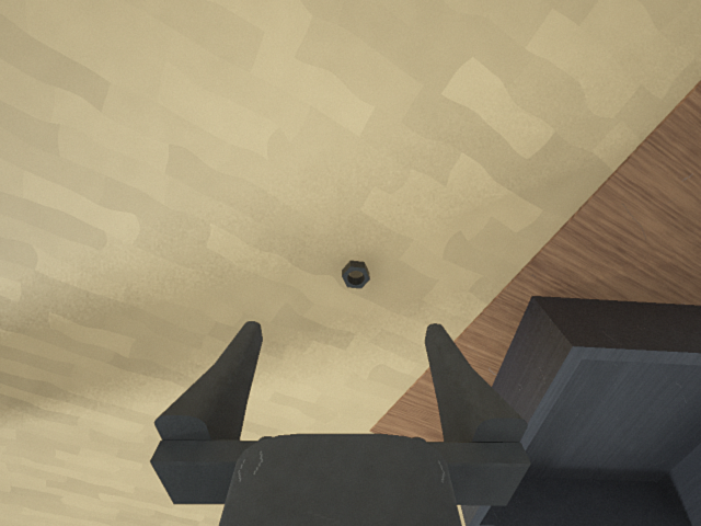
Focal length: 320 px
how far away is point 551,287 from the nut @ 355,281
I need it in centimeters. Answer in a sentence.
A string stretched from the nut @ 355,281 to point 551,287 would measure 10.6 centimeters.

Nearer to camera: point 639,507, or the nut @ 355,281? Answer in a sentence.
Depth-wise, of point 639,507 and the nut @ 355,281, the nearer is the nut @ 355,281.

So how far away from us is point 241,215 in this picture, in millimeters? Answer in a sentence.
The z-distance from the camera to point 241,215 is 153 millimeters.

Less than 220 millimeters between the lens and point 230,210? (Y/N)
Y.

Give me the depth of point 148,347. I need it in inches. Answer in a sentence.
The camera is separated from point 148,347 by 7.8 inches.

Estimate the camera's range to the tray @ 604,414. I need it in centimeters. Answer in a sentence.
The tray @ 604,414 is at a depth of 22.3 centimeters.

